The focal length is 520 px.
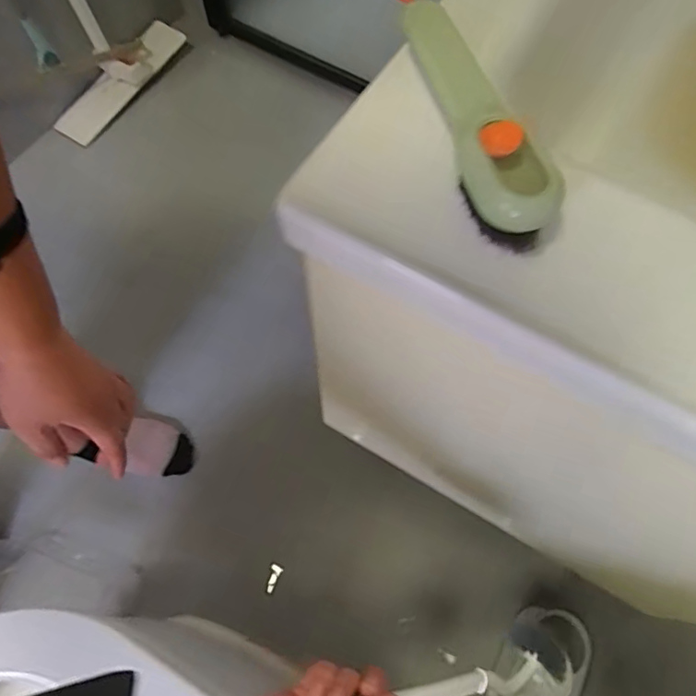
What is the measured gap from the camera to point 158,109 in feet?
4.638

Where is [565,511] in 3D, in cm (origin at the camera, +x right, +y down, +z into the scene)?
(21.7, 15.9, 51.6)

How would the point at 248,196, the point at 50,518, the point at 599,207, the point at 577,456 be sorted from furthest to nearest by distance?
the point at 248,196 → the point at 50,518 → the point at 577,456 → the point at 599,207

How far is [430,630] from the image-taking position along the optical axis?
1.040 meters

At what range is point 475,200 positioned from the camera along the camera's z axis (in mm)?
259

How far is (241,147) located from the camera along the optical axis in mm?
1429

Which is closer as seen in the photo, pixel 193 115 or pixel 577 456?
pixel 577 456

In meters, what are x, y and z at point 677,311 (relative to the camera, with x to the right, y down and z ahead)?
(0.211, -0.025, 0.321)

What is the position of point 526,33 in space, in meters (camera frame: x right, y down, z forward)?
(0.352, -0.618, 0.963)

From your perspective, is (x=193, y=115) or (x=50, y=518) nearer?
(x=50, y=518)

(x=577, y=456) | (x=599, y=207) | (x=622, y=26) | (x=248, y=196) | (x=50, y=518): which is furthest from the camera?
(x=248, y=196)

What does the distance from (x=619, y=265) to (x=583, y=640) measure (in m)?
0.651

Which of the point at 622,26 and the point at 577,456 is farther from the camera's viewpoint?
the point at 622,26

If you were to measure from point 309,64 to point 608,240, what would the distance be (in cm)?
137.4

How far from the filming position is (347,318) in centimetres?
47.2

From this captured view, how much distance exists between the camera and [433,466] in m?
0.628

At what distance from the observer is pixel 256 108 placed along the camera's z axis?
1456mm

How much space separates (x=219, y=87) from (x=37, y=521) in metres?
1.159

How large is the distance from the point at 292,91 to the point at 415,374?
1.271 meters

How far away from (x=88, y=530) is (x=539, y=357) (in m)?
1.014

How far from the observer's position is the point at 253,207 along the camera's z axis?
55.79 inches

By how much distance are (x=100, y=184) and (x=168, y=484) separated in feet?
2.720

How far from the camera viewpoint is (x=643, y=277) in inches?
12.61
